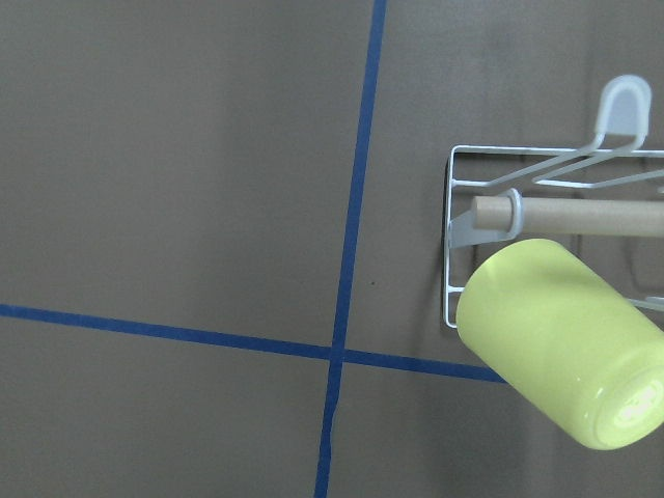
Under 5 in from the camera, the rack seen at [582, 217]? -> nope
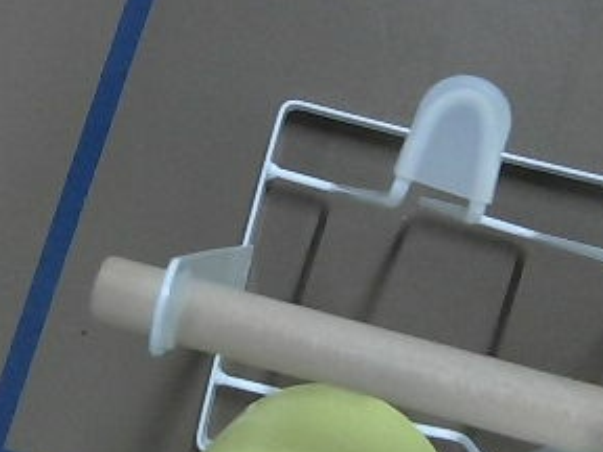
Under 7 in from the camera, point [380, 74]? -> nope
